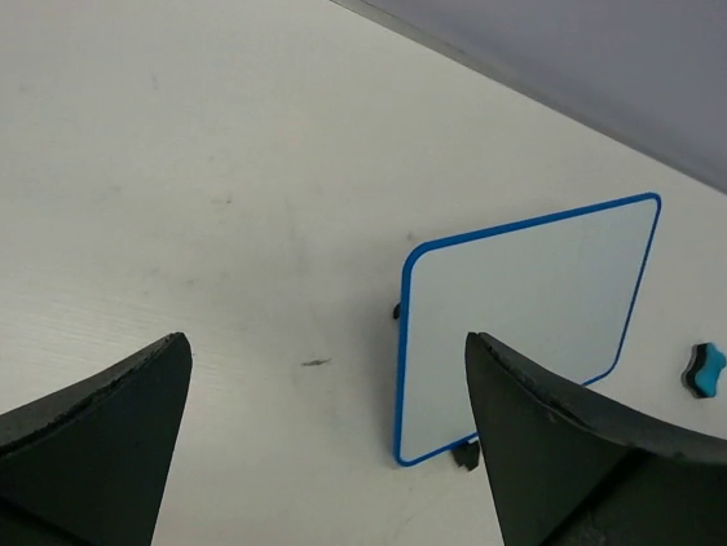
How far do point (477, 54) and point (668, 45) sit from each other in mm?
222

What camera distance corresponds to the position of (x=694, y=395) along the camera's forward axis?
65.4 cm

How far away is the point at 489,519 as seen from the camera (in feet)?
1.597

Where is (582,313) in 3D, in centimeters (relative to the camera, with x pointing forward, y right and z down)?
(50.1, 21.4, 4.0)

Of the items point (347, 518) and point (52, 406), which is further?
point (347, 518)

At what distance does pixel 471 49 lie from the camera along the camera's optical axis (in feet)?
2.189

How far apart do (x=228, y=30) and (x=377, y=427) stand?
42.6 cm

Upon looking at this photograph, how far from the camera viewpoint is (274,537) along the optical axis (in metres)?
0.404

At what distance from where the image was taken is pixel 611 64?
2.165 feet

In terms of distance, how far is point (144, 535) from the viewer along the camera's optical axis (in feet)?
0.367

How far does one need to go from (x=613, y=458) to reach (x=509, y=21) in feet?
2.186

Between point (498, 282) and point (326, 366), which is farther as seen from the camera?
point (326, 366)

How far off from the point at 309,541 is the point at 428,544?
11.4 centimetres

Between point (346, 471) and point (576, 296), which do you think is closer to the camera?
point (346, 471)

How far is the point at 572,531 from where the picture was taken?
8.1cm

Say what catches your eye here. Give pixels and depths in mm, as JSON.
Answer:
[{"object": "whiteboard", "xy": [525, 321], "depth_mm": 458}]

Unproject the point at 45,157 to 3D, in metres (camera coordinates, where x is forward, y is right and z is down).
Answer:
(0.417, -0.266, -0.097)

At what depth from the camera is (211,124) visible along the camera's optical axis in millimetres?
487
